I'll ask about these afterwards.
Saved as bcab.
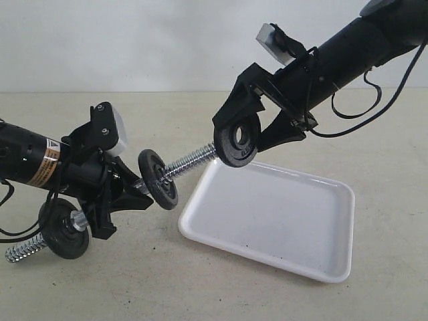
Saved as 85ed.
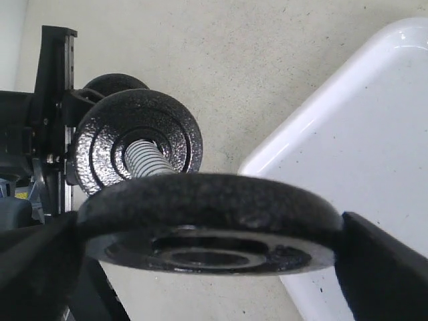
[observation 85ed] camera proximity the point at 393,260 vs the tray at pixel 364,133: point at 393,260
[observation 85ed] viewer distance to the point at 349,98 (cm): 23.1
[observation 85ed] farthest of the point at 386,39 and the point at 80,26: point at 80,26
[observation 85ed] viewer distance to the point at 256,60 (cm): 29.1
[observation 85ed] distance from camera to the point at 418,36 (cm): 19.6
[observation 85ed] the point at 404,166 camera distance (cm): 20.8
